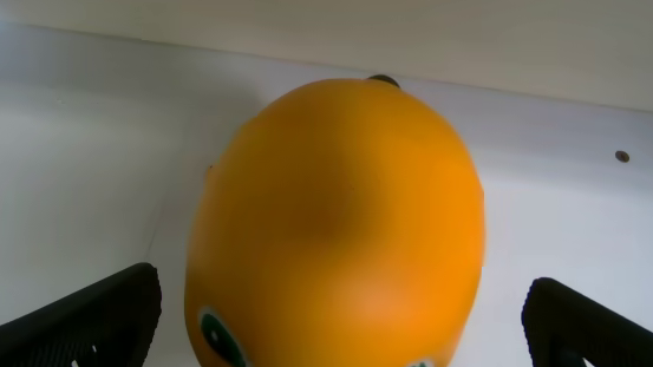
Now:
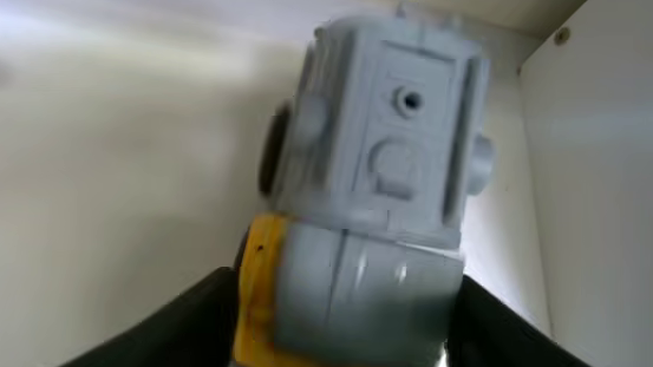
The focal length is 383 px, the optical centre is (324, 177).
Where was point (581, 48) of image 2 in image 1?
out of view
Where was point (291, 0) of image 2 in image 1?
[577, 126]
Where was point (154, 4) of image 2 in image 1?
[482, 144]
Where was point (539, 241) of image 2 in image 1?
out of view
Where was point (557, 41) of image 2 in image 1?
out of view
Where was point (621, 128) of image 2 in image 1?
out of view
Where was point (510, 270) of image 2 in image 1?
out of view
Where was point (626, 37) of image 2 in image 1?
out of view
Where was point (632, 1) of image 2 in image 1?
out of view
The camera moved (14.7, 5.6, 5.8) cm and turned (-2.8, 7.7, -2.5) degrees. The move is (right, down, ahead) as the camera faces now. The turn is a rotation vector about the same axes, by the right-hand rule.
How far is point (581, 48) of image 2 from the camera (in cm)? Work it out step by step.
In image 1: out of view, so can't triangulate
Depth by eye ~ 17.5 cm
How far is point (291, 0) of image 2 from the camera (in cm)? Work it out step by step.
In image 1: (577, 126)
Lens distortion: small
Without the rotation = (577, 126) rotated by (2.8, -7.7, 2.5) degrees = (512, 121)
Shift in x = 512 - 291 = 221 px
Pixels from centre = 512 - 324 = 188 px
Depth = (focal length * move right - pixels from centre * move ahead) / shift = (383 * 14.7 - 188 * 5.8) / 221 = (5630.1 - 1090.4) / 221 = 4539.7 / 221 = 20.5 cm
